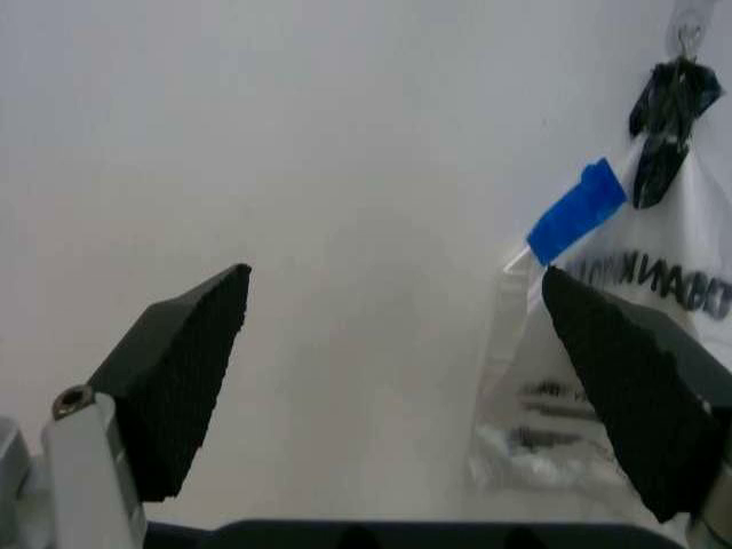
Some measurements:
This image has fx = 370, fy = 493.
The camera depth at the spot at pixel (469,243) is 446 mm.
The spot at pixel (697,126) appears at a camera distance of 418 mm.
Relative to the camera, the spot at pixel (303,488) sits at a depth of 532 mm.
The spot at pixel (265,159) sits 416 mm from the camera.
